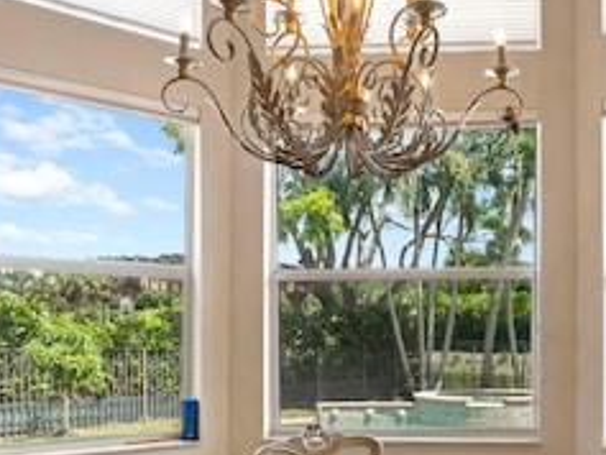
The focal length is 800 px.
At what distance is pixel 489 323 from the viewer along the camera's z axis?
12.4 ft

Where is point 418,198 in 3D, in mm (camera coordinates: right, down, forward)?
(576, -141, 3951)

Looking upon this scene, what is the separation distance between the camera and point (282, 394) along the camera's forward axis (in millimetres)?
4003

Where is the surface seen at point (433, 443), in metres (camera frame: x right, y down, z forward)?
(0.62, 1.03, 3.69)

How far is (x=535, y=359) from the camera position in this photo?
12.1 feet

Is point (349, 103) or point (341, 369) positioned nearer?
point (349, 103)

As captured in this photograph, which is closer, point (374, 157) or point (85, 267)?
point (374, 157)

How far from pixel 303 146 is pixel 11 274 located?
1.90 metres

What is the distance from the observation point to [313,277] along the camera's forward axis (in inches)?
158

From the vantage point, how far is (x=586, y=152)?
3654 millimetres

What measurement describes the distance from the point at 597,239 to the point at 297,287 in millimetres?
1482

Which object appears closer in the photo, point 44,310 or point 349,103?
point 349,103

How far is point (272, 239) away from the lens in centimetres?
408

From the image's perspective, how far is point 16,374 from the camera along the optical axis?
12.0ft

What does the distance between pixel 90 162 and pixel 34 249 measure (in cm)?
47

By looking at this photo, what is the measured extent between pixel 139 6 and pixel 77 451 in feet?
6.60

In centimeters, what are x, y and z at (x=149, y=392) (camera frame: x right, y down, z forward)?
(-69, 78, 390)

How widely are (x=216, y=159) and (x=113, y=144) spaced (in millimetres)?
452

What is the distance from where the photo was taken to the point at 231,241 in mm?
4055

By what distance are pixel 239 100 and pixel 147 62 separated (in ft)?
1.46

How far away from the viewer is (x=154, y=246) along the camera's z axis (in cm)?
398
